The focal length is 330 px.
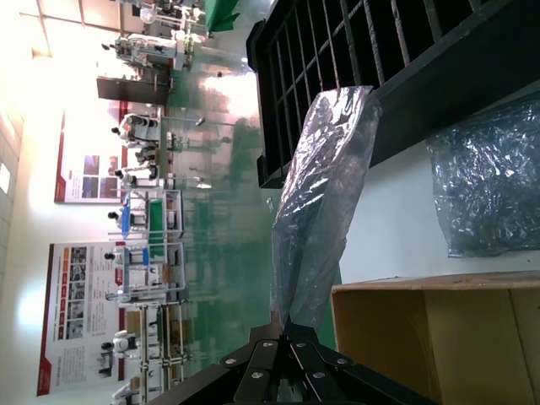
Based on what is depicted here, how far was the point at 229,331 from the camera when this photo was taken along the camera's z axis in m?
4.020

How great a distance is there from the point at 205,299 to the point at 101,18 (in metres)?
5.600

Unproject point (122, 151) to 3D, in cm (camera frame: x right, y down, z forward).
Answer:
(-314.4, -107.4, 715.0)

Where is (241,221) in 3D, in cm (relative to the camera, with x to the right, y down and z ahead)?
(-29.4, 23.2, 375.9)

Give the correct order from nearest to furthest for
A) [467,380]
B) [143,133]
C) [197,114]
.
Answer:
[467,380] → [143,133] → [197,114]

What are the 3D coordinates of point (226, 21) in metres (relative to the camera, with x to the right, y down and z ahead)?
(-0.220, -0.959, 1.758)

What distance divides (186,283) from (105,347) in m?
1.964

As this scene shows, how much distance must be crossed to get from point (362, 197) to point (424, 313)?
8.59 inches

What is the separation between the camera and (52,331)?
6012 mm

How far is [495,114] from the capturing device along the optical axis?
371 millimetres

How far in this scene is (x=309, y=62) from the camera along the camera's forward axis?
544 millimetres

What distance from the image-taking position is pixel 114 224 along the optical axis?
678.9 cm

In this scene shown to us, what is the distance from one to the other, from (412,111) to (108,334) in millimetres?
7250

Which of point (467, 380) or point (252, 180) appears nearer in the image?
point (467, 380)

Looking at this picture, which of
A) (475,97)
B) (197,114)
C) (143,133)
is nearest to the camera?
(475,97)

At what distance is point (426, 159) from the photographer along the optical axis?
472 mm

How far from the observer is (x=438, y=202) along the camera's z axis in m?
0.436

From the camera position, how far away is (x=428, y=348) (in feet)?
1.484

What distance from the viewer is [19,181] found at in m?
6.376

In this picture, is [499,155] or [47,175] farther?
[47,175]

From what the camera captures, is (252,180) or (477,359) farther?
(252,180)

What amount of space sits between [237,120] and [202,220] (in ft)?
6.577

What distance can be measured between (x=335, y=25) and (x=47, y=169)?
760.0 cm
